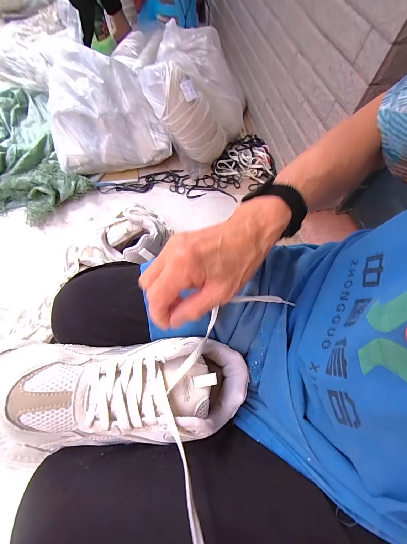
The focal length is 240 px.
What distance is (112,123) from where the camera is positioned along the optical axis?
868mm

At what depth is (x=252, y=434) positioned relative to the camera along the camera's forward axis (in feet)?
0.86

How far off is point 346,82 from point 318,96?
0.10 m

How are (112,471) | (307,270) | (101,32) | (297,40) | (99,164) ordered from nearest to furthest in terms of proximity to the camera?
(112,471)
(307,270)
(297,40)
(99,164)
(101,32)

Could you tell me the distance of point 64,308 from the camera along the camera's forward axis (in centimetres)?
26.0

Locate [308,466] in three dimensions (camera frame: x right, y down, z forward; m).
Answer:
(0.101, 0.187, 0.235)

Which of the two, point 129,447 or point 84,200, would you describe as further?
point 84,200

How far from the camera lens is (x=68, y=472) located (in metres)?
0.21

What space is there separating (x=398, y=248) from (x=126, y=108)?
977mm

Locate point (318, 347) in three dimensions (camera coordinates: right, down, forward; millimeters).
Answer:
(103, 67, 220)

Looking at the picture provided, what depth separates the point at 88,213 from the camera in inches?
34.56

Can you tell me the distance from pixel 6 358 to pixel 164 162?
0.91 metres

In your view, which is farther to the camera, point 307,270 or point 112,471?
point 307,270

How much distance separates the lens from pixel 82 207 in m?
0.89

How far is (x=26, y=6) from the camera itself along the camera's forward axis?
5.543ft

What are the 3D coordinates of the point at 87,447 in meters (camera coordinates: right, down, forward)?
(-0.107, 0.163, 0.227)

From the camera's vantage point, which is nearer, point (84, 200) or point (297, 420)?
point (297, 420)

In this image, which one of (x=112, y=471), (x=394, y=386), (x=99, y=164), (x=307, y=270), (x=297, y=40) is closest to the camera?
(x=394, y=386)

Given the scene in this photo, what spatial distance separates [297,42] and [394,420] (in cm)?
93.0

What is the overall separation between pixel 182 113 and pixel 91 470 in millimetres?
928

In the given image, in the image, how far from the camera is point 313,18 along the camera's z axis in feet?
2.04

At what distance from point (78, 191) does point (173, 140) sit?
391mm

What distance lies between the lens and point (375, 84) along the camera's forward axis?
0.51 m
